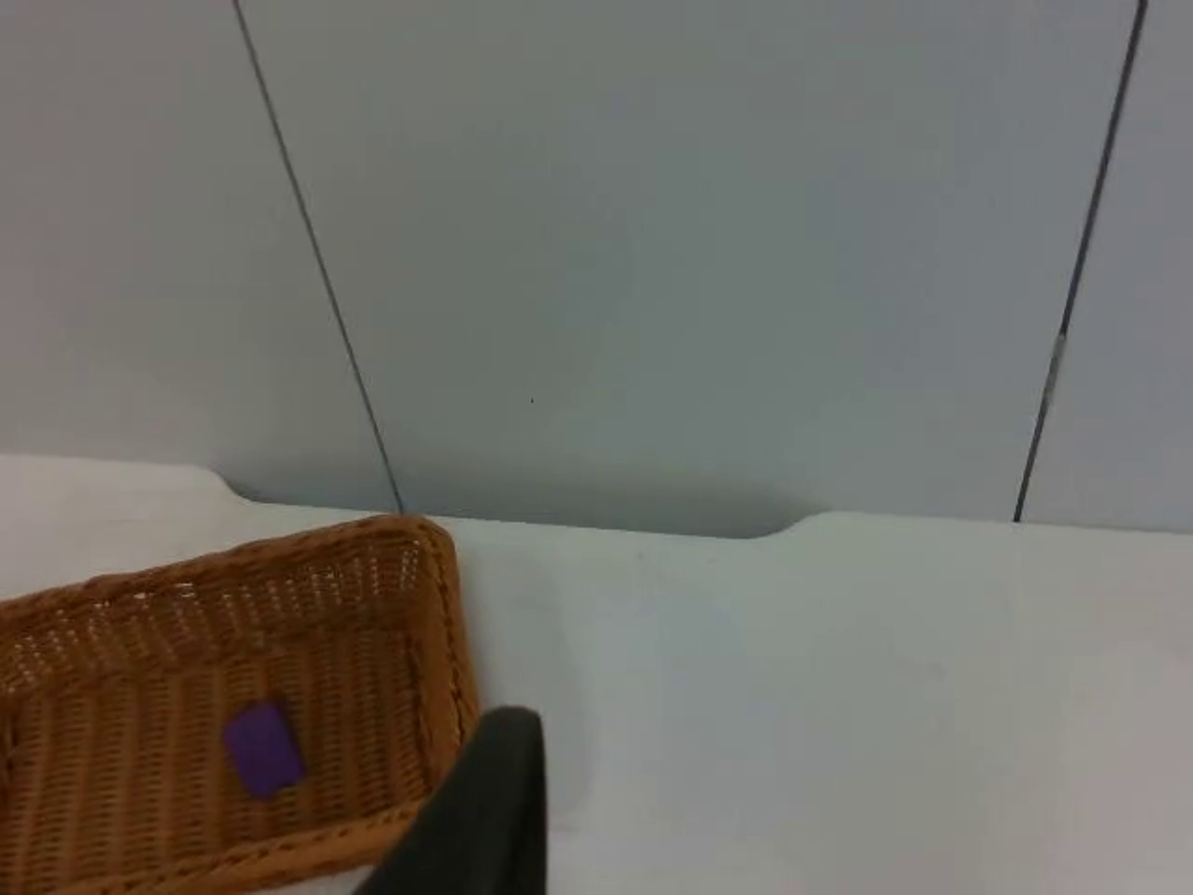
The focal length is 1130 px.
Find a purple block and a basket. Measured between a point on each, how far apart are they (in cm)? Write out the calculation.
Purple block: pixel (263, 748), depth ≈ 59.9 cm
Basket: pixel (112, 821), depth ≈ 60.5 cm
Gap across the image ≈ 9.0 cm
Depth gap = 60.5 - 59.9 = 0.6 cm
Total distance = sqrt(gap across the image^2 + depth gap^2) = sqrt(9.0^2 + 0.6^2) = 9.0 cm
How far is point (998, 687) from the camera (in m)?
0.618
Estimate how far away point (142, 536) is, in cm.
77.9
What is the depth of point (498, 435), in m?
0.730
